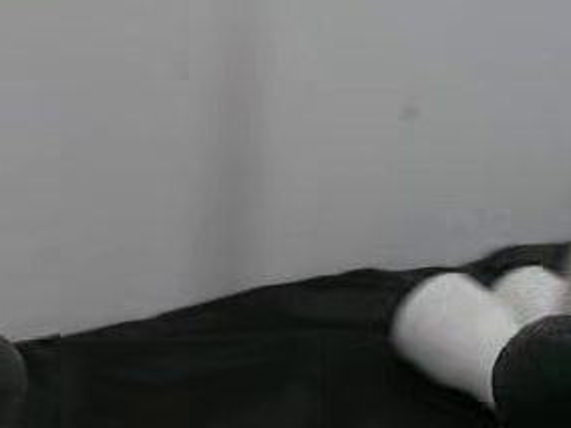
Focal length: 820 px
farther from camera: the point at x=222, y=135 or the point at x=294, y=292? the point at x=294, y=292
The point at x=194, y=63 is how far from the camera, in centimetres? 38.5 cm
Could you estimate how far the point at x=210, y=139 is from the camera, in centimetres? 40.7 cm
Could you tell me how far apart the point at x=278, y=276 and the point at x=413, y=123 really are, in centimetres? 12.3 cm
Depth reading at the point at x=288, y=304, in centimetres? 47.1 cm
What is the Euclidean distance between the point at x=288, y=304 and the point at x=194, y=63, in centimetres? 15.5 cm
